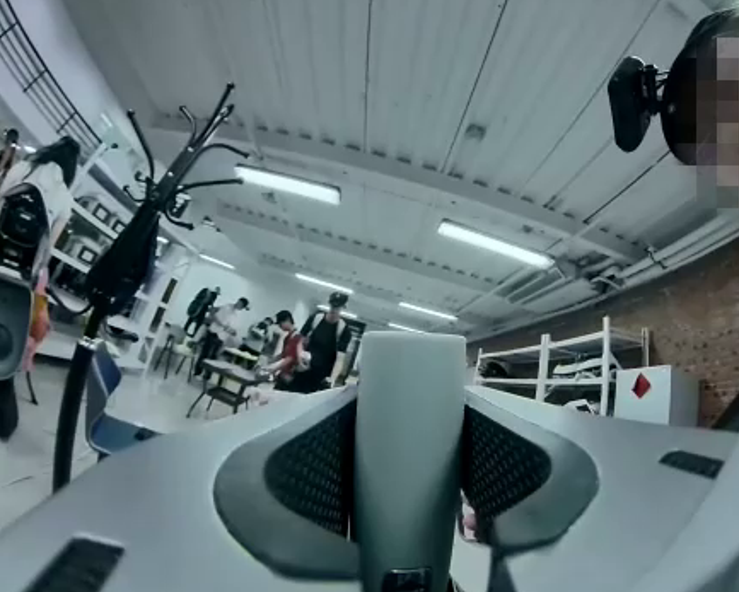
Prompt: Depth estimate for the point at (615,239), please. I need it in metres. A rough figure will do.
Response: 1.79 metres

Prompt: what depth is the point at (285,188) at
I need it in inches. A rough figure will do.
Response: 90 inches

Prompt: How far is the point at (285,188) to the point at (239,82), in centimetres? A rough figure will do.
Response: 103 centimetres

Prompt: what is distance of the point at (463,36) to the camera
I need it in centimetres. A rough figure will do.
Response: 90 centimetres

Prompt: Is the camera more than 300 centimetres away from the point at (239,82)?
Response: No

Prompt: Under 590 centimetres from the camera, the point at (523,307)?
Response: Yes

